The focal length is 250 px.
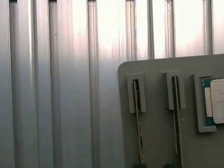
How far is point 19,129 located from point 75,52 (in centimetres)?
9.7

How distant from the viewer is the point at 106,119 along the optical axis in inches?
10.08

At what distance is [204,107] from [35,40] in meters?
0.183

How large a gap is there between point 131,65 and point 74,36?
0.066m

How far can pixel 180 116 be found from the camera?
0.243 m

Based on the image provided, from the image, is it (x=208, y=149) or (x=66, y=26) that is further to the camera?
(x=66, y=26)

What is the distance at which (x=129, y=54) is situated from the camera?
0.848 ft

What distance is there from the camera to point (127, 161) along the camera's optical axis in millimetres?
250

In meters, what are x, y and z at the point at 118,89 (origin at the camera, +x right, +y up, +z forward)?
(0.007, -0.005, 0.256)

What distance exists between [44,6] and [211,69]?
18.3 centimetres

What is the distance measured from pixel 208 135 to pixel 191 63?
7.4 cm

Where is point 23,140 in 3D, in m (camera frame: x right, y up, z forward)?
(-0.090, -0.058, 0.264)

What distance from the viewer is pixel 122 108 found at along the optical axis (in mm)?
252

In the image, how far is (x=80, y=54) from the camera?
263mm

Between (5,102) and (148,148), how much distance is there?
0.153 meters

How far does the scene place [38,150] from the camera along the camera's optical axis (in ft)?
0.861

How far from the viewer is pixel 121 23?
0.260m

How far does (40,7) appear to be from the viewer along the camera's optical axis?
268mm

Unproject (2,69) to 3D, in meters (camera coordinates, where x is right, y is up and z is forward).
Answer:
(-0.111, 0.014, 0.268)

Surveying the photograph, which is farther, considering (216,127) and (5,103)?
(5,103)

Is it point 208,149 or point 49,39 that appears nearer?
point 208,149
